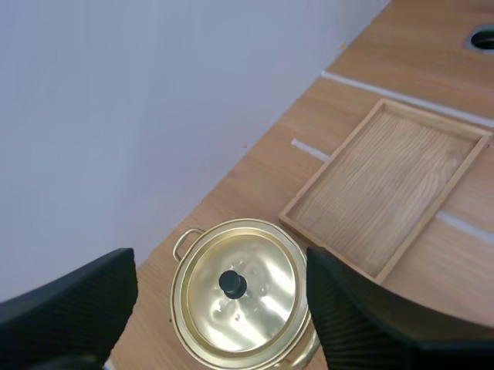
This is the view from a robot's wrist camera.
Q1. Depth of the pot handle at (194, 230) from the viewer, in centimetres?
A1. ~39.8 centimetres

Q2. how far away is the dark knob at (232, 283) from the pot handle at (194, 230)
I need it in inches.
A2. ~4.0 inches

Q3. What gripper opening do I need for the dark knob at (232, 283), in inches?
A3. ~1.3 inches

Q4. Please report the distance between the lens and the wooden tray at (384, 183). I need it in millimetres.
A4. ~423 millimetres

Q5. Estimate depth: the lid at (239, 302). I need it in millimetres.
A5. ~335 millimetres

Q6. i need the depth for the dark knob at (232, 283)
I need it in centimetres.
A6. ~32.4 centimetres

